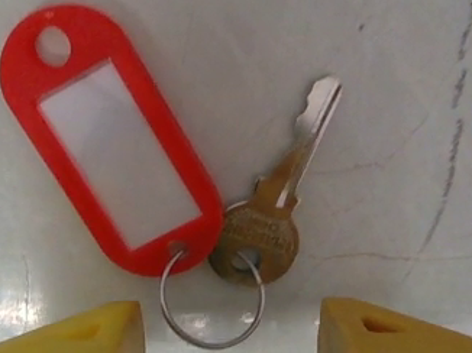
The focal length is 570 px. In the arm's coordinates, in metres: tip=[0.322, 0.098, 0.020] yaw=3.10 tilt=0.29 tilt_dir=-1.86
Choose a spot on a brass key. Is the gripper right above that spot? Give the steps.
Brass key: at (278, 204)
Going straight down, the gripper lands at: (225, 302)
Offset right in the image ≈ 0.009 m
Offset up in the image ≈ 0.018 m
Image right, in the arm's axes = (cos(yaw), sin(yaw)) = (cos(3.10), sin(3.10)) = (-0.999, 0.042)
Image up, in the arm's axes = (-sin(yaw), cos(yaw)) = (-0.042, -0.999)
Move = offset right × image right + offset up × image up = 0.009 × (-0.999, 0.042) + 0.018 × (-0.042, -0.999) = (-0.010, -0.018) m
Goal = tip + move = (0.322, 0.098) + (-0.010, -0.018) = (0.312, 0.080) m
Distance to move = √((-0.010)² + (-0.018)²) = 0.021 m
Lined up (within 0.02 m)? 0.021 ≥ 0.02, so no
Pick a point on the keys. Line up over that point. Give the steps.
Keys: at (113, 145)
Going straight down, the gripper lands at: (225, 302)
Offset right in the image ≈ -0.018 m
Offset up in the image ≈ 0.030 m
Image right, in the arm's axes = (cos(yaw), sin(yaw)) = (cos(3.10), sin(3.10)) = (-0.999, 0.042)
Image up, in the arm's axes = (-sin(yaw), cos(yaw)) = (-0.042, -0.999)
Move = offset right × image right + offset up × image up = -0.018 × (-0.999, 0.042) + 0.030 × (-0.042, -0.999) = (0.017, -0.031) m
Goal = tip + move = (0.322, 0.098) + (0.017, -0.031) = (0.339, 0.067) m
Distance to move = √(0.017² + (-0.031)²) = 0.035 m
Lined up before the move (within 0.02 m)? 0.035 ≥ 0.02, so no
